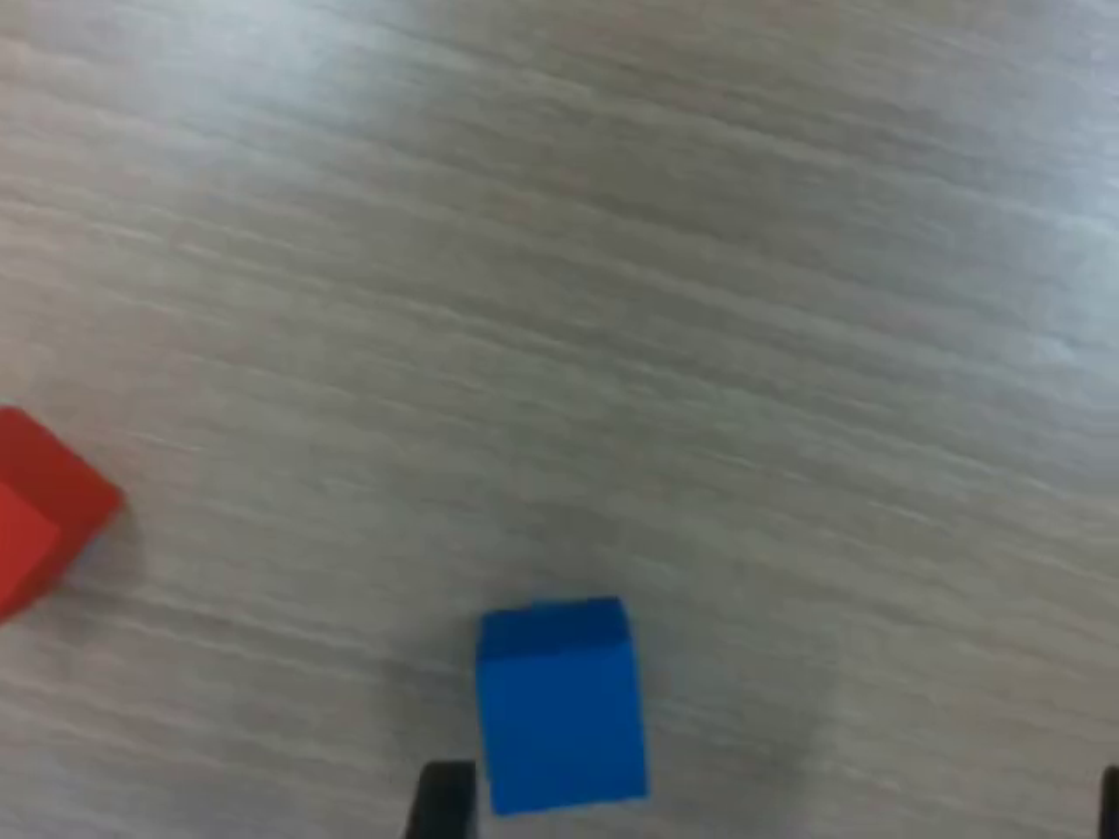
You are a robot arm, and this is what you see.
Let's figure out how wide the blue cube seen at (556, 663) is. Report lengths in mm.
roughly 25 mm
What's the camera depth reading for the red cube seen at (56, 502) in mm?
roughly 168 mm
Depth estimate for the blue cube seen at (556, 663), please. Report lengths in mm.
roughly 167 mm
